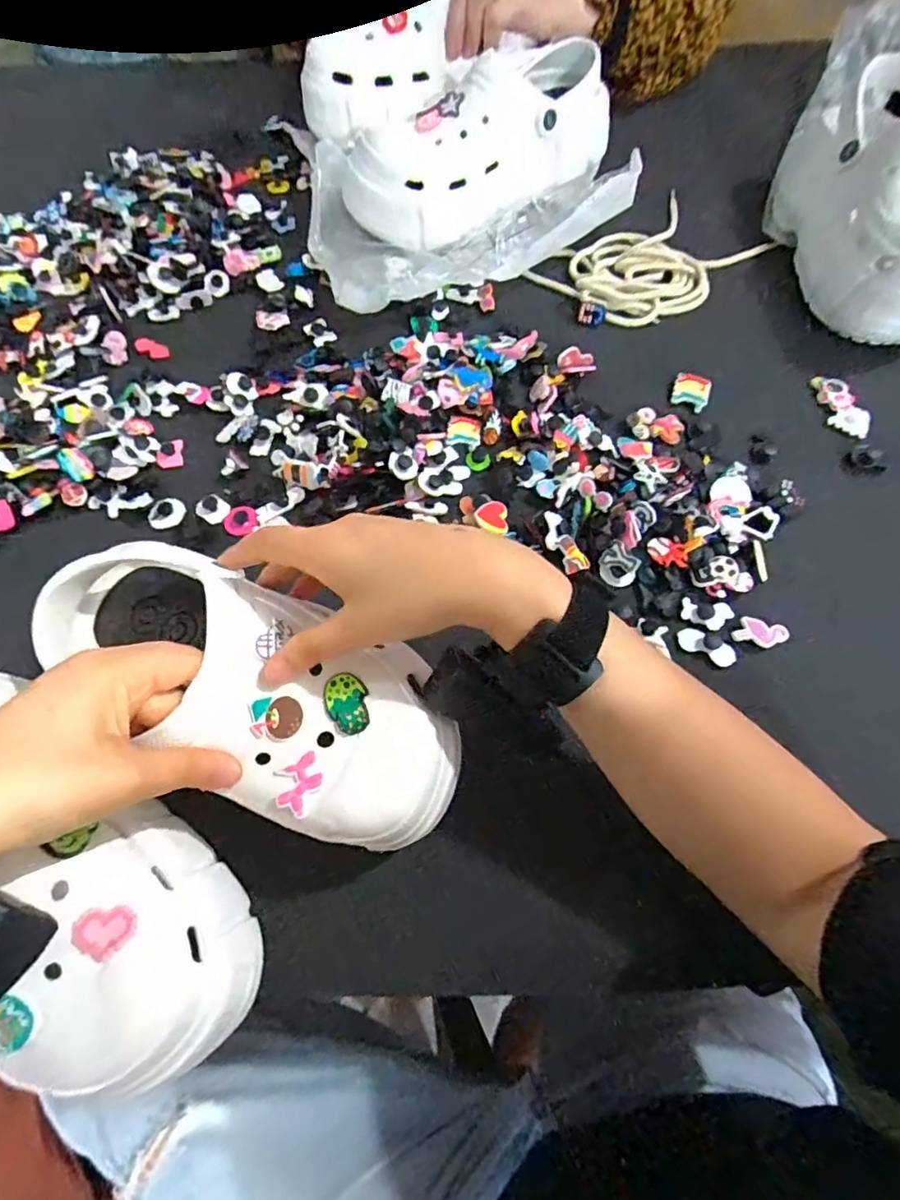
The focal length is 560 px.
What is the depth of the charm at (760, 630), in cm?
37.2
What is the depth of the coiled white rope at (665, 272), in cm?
53.2
